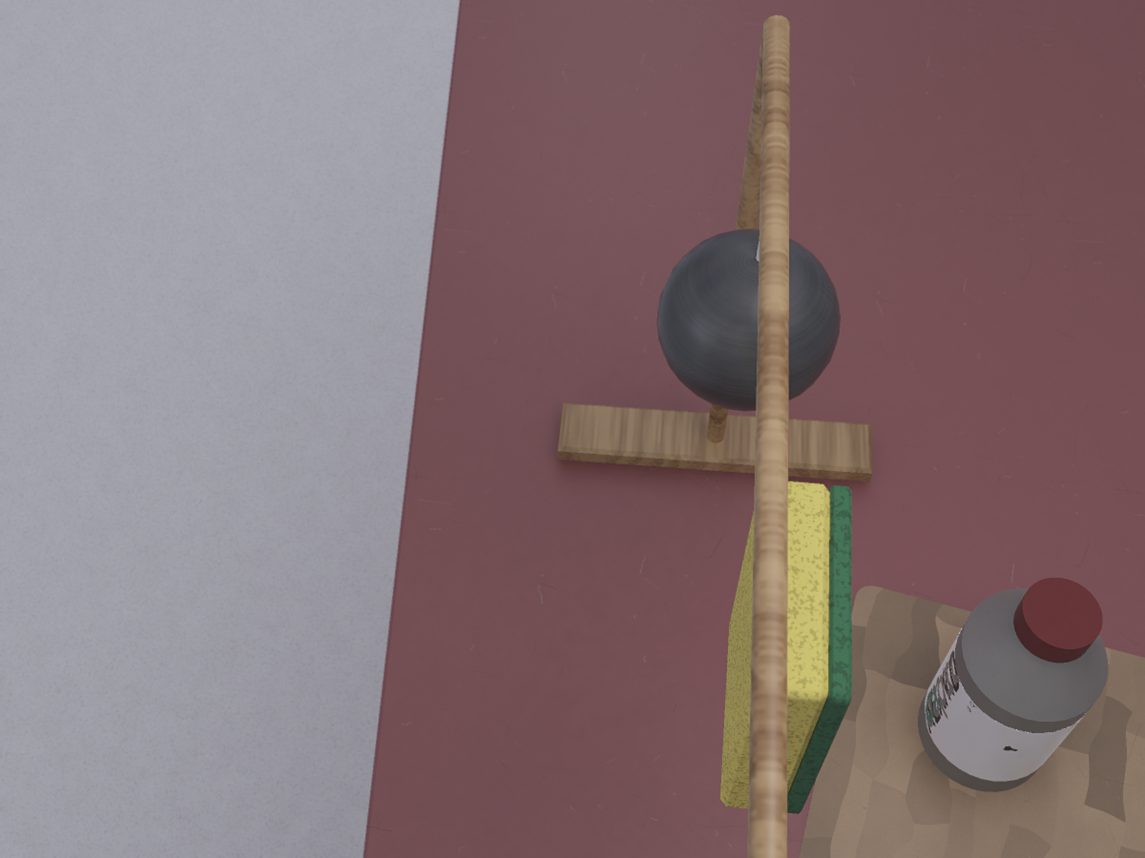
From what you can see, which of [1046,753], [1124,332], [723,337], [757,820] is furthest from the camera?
[1124,332]

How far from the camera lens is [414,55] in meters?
1.98

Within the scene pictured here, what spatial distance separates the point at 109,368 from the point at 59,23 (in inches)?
26.29

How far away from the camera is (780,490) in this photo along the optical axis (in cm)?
36.4

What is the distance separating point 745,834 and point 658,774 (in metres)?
0.05

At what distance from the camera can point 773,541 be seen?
0.35 metres

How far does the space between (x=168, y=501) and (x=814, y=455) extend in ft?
3.52

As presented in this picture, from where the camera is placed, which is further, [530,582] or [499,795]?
[530,582]

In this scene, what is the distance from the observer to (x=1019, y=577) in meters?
0.66

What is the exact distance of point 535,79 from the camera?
0.85 m

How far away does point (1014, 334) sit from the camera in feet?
2.44

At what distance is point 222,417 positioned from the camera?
1638 mm

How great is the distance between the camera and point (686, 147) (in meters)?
0.82

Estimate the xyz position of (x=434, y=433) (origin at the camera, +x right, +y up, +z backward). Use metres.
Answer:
(-0.073, -0.002, -0.710)

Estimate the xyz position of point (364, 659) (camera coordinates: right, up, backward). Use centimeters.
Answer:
(-22.6, -25.0, -146.5)

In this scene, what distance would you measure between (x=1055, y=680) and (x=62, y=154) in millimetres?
1697

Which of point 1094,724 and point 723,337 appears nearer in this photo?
point 723,337
